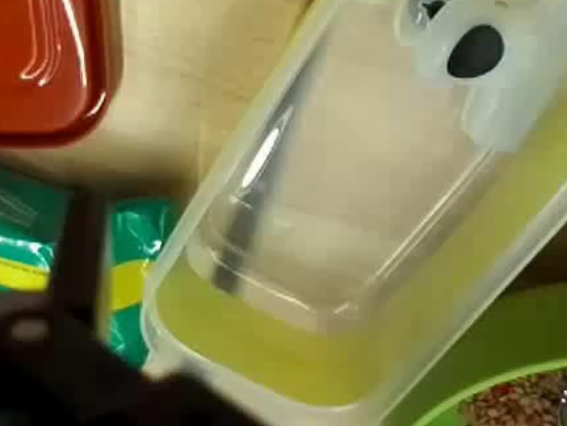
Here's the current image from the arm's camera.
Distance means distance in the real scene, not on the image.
The estimated distance from the point at column 152, row 303 to the point at column 453, row 161 is 14.3 centimeters.
From where the picture was taken, the point at column 348, row 28 is about 39.1 centimeters away.
The point at column 500, row 36 is at a depth of 34.0 centimeters.
